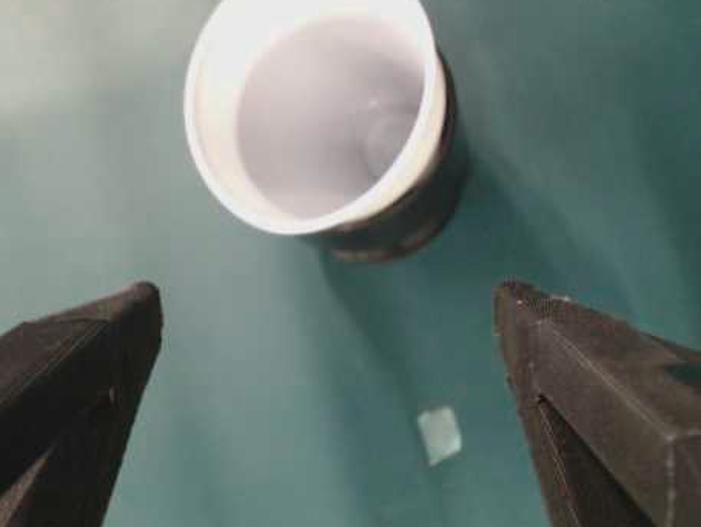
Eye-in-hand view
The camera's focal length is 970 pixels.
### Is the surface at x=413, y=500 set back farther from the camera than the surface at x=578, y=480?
yes

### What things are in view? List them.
Cup, small pale patch, green surface, two gripper fingers

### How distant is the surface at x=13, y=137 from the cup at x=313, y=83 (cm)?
Straight-line distance, the cup at x=313, y=83 to the surface at x=13, y=137: 14.7cm.

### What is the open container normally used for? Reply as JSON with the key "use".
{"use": "holding drinks"}

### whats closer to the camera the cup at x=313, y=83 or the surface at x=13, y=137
Looking at the cup at x=313, y=83 and the surface at x=13, y=137, the camera sits closer to the cup at x=313, y=83.

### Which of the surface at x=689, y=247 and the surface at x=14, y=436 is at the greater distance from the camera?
Of the two, the surface at x=689, y=247 and the surface at x=14, y=436, the farther is the surface at x=689, y=247.

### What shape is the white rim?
The white rim is round.

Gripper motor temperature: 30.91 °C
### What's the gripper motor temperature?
30.91 °C

